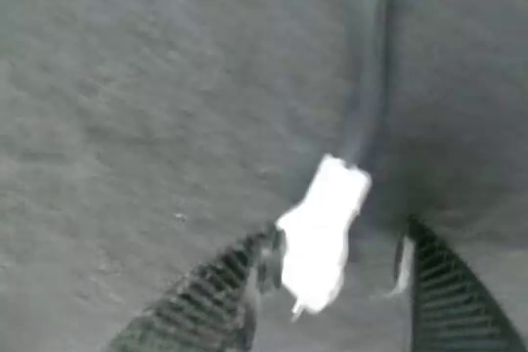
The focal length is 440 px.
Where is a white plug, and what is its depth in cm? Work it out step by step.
Pixel: (316, 226)
Opposite edges: (277, 224), (347, 244)
Apparent size = sqrt((347 - 277)**2 + (244 - 224)**2) = 73 px
Real size ~ 1.9 cm
Distance = focal length * real size / apparent size = 440 * 1.9 / 73 = 11.5 cm
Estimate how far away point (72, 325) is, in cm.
17.9
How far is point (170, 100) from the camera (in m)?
0.100
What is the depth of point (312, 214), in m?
0.114
